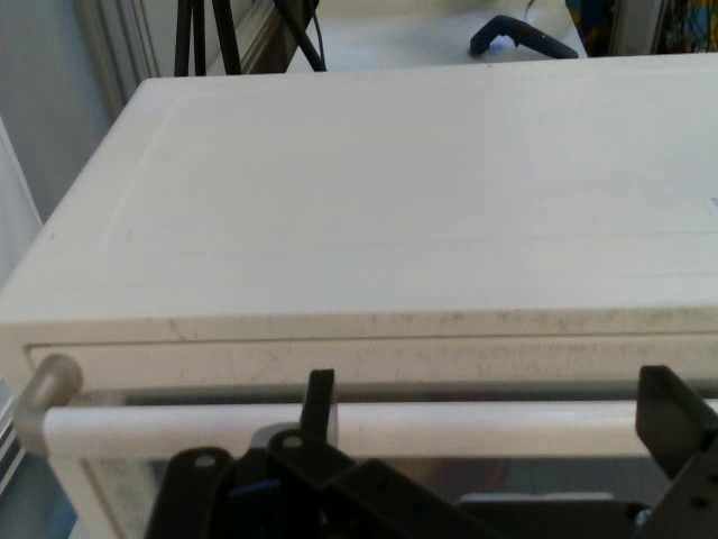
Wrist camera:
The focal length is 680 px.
Question: So how far away from us is the handle bar at column 471, row 428 in this picture? (Unit: centimeters)
Answer: 29.0 centimeters.

Question: how far is it the spot at column 555, row 363 to the spot at column 605, row 454
(Unit: centimeters)
Answer: 5.3 centimeters.

Question: Judging by depth only, is the spot at column 357, row 258 nearer to the viewer than the spot at column 94, row 62? Yes or no?
Answer: Yes.

